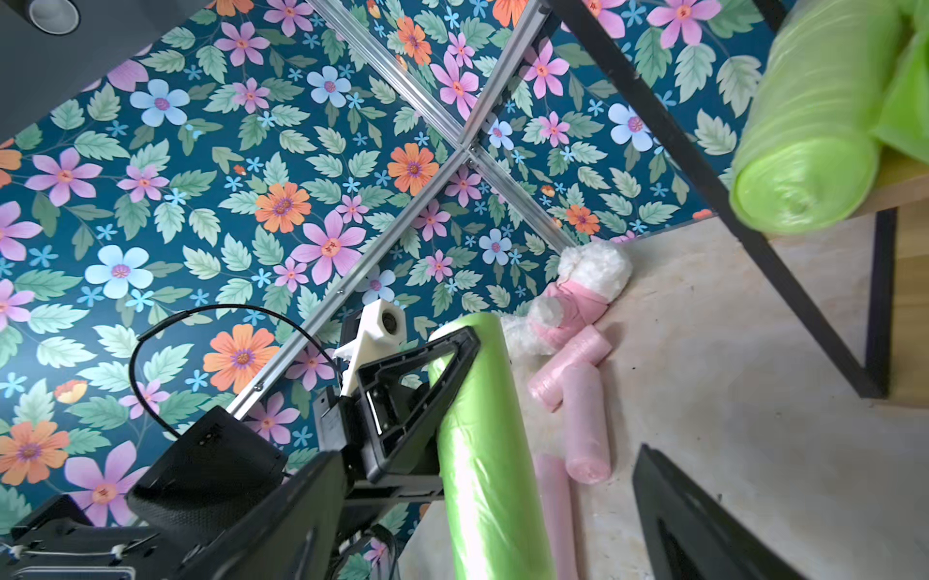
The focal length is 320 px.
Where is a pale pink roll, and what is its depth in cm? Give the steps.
Location: (588, 347)
Endpoints: (537, 400), (599, 333)
Span in pixels = √((599 − 537)² + (400 − 333)²) = 91 px
Actual span ≈ 12.9 cm
Distance from the camera = focal length × actual span ÷ span in pixels = 320 × 12.9 ÷ 91 = 45.4 cm
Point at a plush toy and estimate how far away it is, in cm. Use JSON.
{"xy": [595, 268], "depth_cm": 51.7}
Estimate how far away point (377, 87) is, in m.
0.747
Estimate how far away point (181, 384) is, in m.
0.593
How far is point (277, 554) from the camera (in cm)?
7.6
